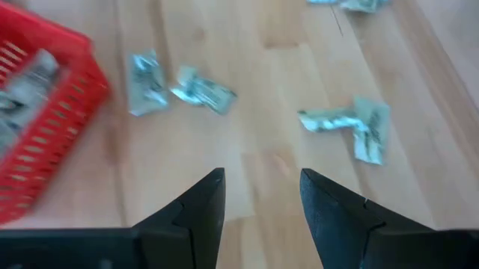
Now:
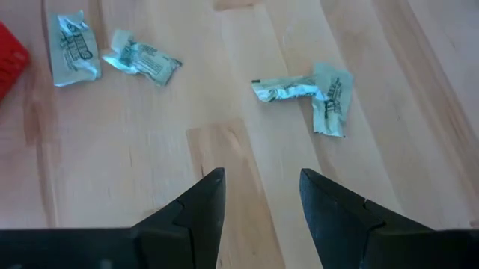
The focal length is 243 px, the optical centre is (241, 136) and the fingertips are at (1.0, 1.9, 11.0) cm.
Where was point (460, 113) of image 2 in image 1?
out of view
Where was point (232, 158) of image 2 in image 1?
[280, 179]
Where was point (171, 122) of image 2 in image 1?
[228, 146]
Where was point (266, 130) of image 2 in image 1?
[311, 156]
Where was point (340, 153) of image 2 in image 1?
[380, 178]
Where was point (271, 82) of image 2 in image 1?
[317, 113]
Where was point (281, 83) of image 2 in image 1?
[326, 115]
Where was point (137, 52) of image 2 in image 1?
[200, 86]
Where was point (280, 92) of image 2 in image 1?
[325, 123]
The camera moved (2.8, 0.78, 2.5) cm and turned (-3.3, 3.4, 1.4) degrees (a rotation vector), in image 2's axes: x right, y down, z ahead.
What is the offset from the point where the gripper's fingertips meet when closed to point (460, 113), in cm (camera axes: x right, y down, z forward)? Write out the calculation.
Match in image 1: out of view, so can't triangulate
Depth by eye ≈ 18.7 cm
Right of the camera ≈ 17.1 cm
Down from the camera ≈ -1.8 cm
Offset = (right, down, depth) - fingertips = (17.1, -1.8, 18.7) - (1.0, 1.9, 11.0) = (16.1, -3.7, 7.7) cm
Between the fingers? no
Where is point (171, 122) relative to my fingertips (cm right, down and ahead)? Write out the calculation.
Match in image 1: (228, 146)
Lens distortion: small
With the camera's turn undone = (228, 146) rotated by (3.3, -3.4, -1.4) degrees = (214, 133)
Disparity in x = 214 - 171 = 43 px
Pixels from centre = 214 - 241 = -27 px
Depth = (focal length * move right - pixels from centre * move ahead) / disparity = (243 * 2.8 - (-27) * 2.5) / 43 = (680.4 - (-67.5)) / 43 = 747.9 / 43 = 17.4 cm
Right of the camera = (x - centre x) * depth / focal length = (171 - 241) * 17.4 / 243 = -5.0 cm
Down from the camera = (y - centre y) * depth / focal length = (122 - 136) * 17.4 / 243 = -1.0 cm
Offset = (right, down, depth) - fingertips = (-5.0, -1.0, 17.4) - (1.0, 1.9, 11.0) = (-6.0, -2.9, 6.4) cm
Between the fingers? no
